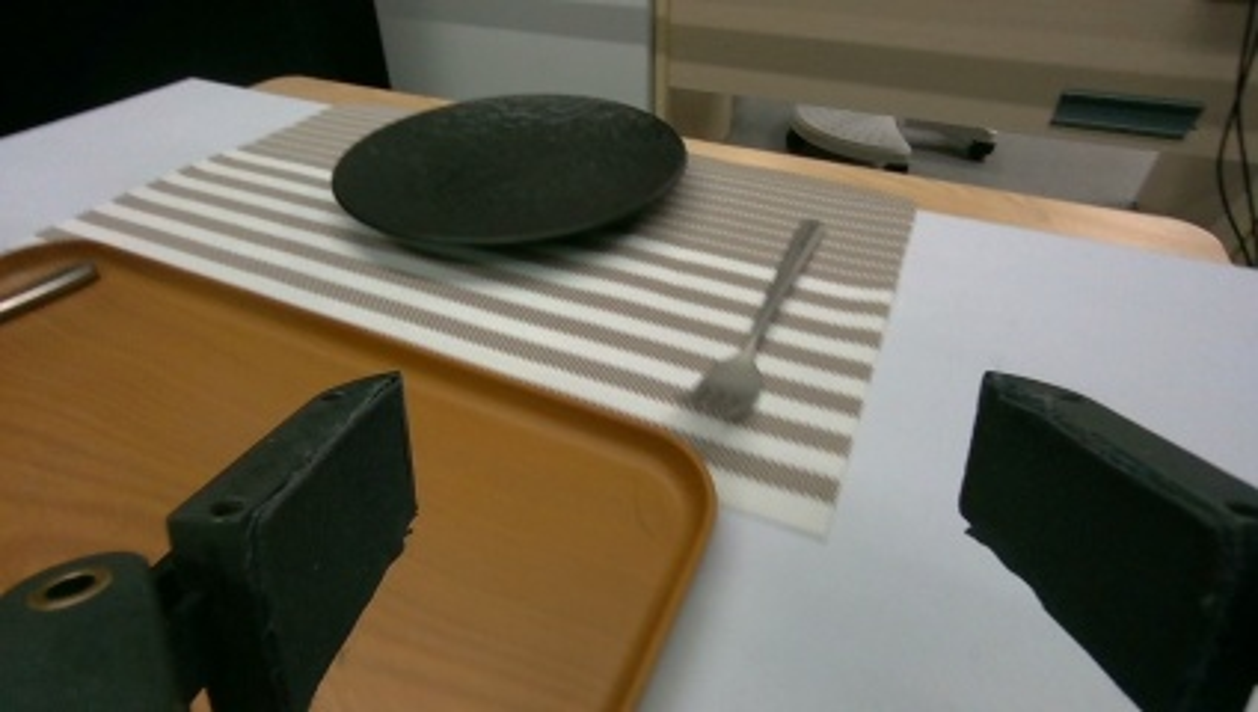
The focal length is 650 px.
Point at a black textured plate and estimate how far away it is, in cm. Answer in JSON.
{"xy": [529, 167], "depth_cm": 40.6}
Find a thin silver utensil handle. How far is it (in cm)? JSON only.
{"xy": [811, 229], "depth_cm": 35.5}
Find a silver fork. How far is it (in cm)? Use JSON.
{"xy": [722, 396], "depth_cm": 25.5}
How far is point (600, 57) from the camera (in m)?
1.45
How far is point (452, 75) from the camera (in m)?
1.62
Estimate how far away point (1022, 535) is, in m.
0.09
